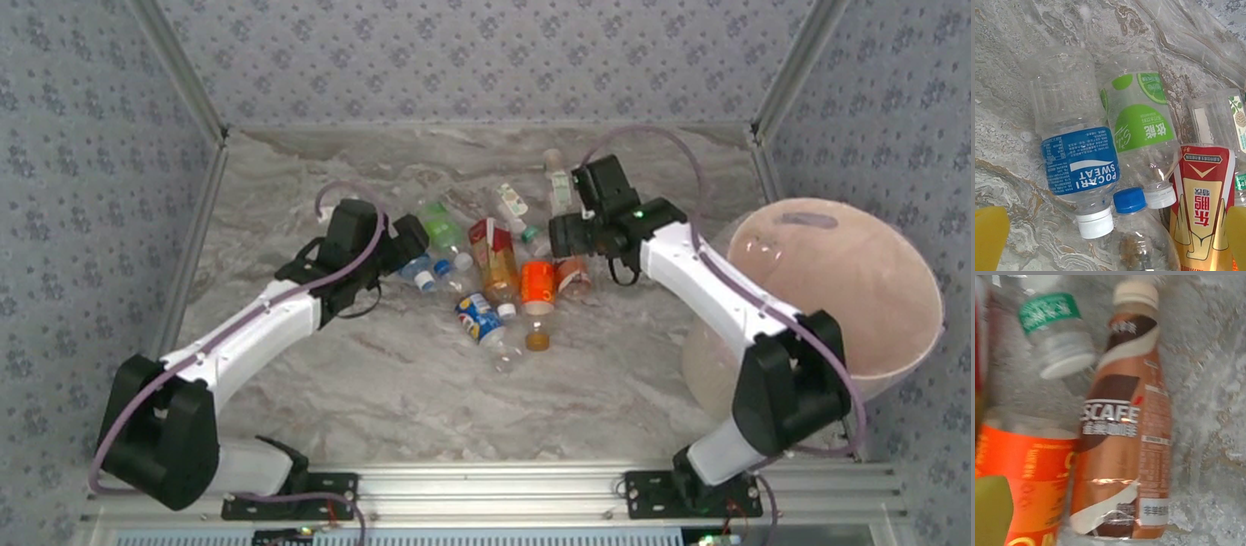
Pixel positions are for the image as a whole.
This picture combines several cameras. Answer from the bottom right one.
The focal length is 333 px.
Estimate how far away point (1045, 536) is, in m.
0.19
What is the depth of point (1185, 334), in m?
0.26
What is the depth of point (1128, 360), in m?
0.21
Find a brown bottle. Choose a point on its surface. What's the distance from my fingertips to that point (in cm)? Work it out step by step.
Where the fingertips would meet: pixel (1153, 489), depth ≈ 9.3 cm
Brown bottle: pixel (1123, 440), depth ≈ 18.5 cm
Forward = object depth - fingertip depth = 18.5 - 9.3 = 9.2 cm
Right of the fingertips ≈ -1.6 cm
Down from the fingertips ≈ 0.7 cm
Straight-line distance = sqrt(forward^2 + right^2 + down^2) = sqrt(9.2^2 + (-1.6)^2 + 0.7^2) = 9.4 cm
